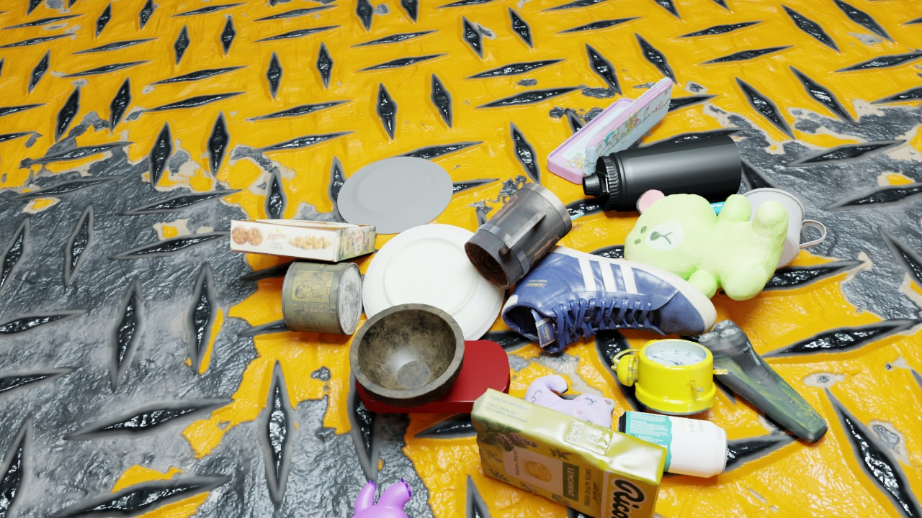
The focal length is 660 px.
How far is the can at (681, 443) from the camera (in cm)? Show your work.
Opposite edges: (618, 429), (727, 444)
Real size: about 11.0 cm
Apparent size = sqrt((727 - 618)^2 + (444 - 429)^2) = 110 px
Distance from the camera = focal length * real size / apparent size = 660 * 11.0 / 110 = 66.0 cm
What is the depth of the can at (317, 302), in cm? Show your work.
Opposite edges: (281, 297), (362, 297)
Real size: about 10.0 cm
Apparent size = 362 - 281 = 81 px
Distance from the camera = focal length * real size / apparent size = 660 * 10.0 / 81 = 81.5 cm
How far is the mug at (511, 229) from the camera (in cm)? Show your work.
Opposite edges: (479, 272), (557, 197)
Real size: about 12.7 cm
Apparent size = sqrt((557 - 479)^2 + (272 - 197)^2) = 108 px
Distance from the camera = focal length * real size / apparent size = 660 * 12.7 / 108 = 77.6 cm
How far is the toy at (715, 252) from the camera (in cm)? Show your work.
Opposite edges: (624, 245), (783, 244)
Real size: about 19.2 cm
Apparent size = sqrt((783 - 624)^2 + (245 - 244)^2) = 159 px
Distance from the camera = focal length * real size / apparent size = 660 * 19.2 / 159 = 79.7 cm
